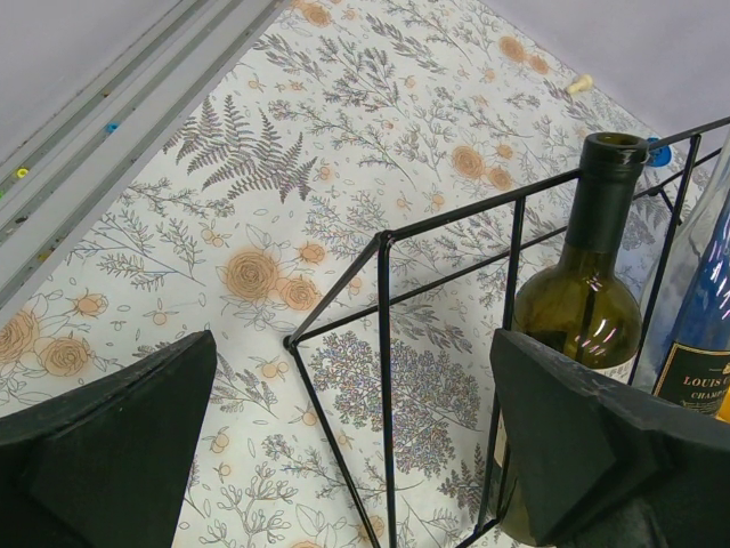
My fingers vs the wine bottle at (710,293): how far apart, left to right? Tell me briefly.
About 26.4 cm right, I think.
Project the fingertip-to-wine bottle at (710,293) vector onto the approach axis: how long is it? Tell me briefly.
About 14.5 cm along the axis.
